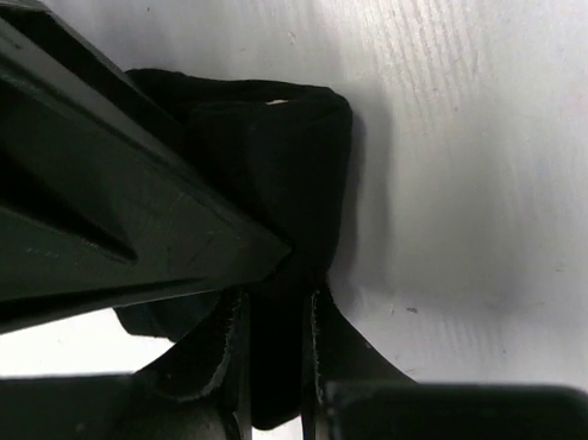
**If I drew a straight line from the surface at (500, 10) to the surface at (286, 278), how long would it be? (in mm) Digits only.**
85

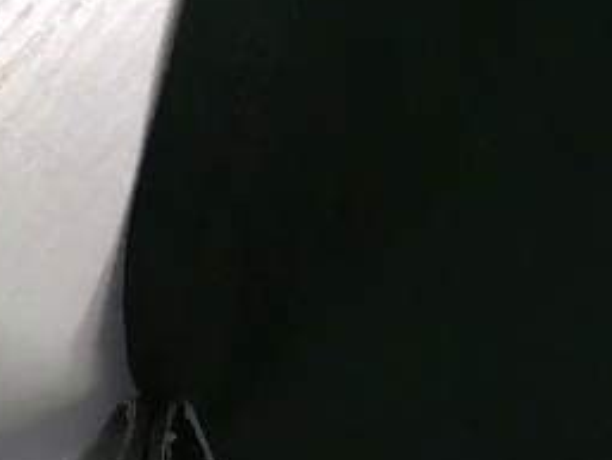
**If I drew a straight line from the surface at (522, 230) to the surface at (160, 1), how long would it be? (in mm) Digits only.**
96

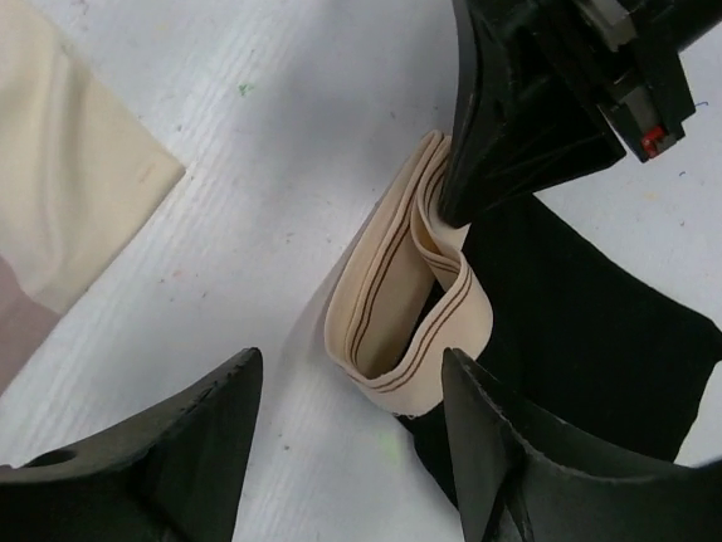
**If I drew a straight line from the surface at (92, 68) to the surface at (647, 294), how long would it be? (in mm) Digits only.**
299

